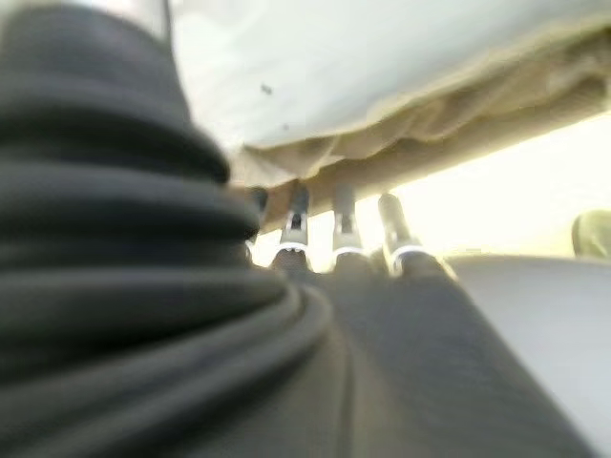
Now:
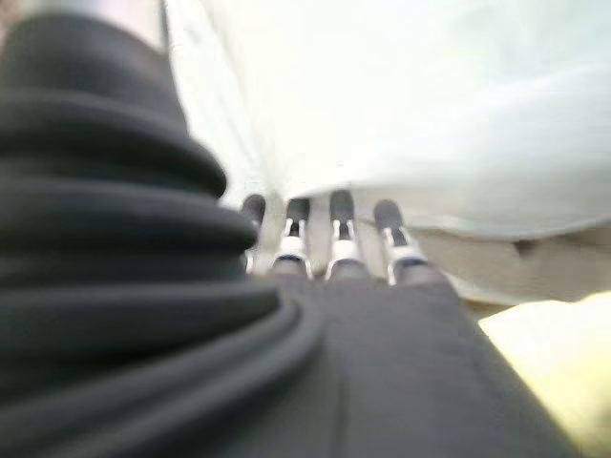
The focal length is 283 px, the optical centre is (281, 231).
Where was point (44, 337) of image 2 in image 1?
on the gripper
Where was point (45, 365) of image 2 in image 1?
on the gripper
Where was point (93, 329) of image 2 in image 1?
on the gripper
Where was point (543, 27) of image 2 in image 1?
out of view
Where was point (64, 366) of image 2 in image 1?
on the gripper
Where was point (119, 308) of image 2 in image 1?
on the gripper
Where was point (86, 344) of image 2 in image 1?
on the gripper
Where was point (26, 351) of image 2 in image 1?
on the gripper
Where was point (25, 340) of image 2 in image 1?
on the gripper
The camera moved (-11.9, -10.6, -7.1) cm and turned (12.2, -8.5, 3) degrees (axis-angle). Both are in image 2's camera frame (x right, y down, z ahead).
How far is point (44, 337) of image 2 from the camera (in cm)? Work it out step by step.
Same point in image 1: it moves with the camera, so can't triangulate
Estimated depth: about 4.9 cm
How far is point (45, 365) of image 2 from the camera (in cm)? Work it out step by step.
Same point in image 1: it moves with the camera, so can't triangulate
Estimated depth: about 4.9 cm
